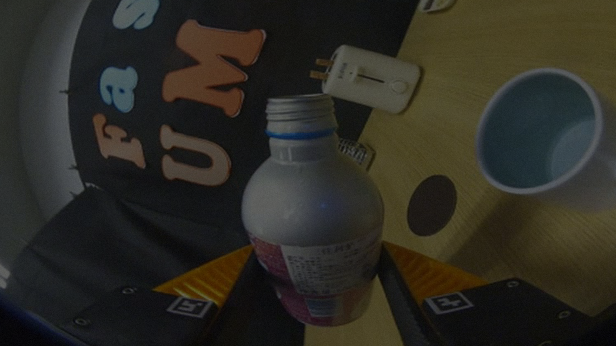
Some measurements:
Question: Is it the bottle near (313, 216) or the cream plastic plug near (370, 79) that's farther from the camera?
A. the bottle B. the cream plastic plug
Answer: B

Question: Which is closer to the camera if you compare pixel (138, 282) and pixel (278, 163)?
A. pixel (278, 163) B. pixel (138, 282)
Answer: A

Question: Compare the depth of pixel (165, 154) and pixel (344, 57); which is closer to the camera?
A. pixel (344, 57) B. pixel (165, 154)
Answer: A

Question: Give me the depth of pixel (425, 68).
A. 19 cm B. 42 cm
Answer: B

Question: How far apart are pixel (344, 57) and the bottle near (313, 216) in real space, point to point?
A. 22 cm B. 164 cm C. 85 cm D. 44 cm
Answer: D

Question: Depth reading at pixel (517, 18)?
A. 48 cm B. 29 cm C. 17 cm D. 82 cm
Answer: C

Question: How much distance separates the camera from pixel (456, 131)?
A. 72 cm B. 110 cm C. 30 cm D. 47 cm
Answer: C

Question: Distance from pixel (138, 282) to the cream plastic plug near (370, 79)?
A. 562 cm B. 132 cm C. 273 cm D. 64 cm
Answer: B

